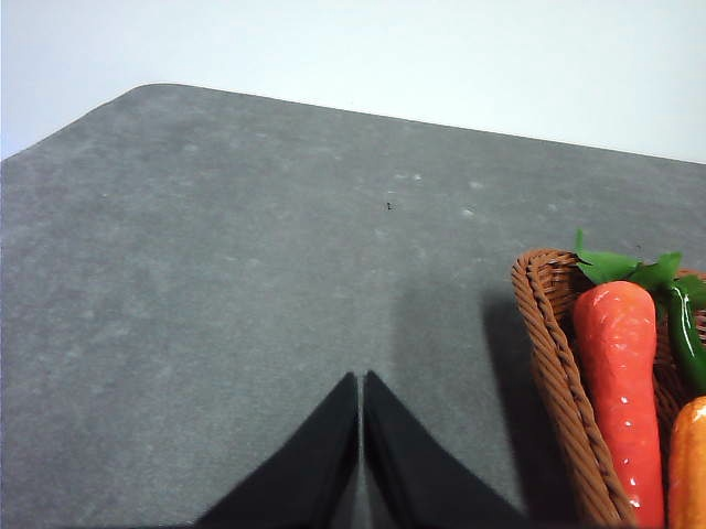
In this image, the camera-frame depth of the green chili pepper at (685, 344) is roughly 28.6 centimeters.
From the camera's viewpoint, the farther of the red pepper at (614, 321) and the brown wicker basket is the brown wicker basket.
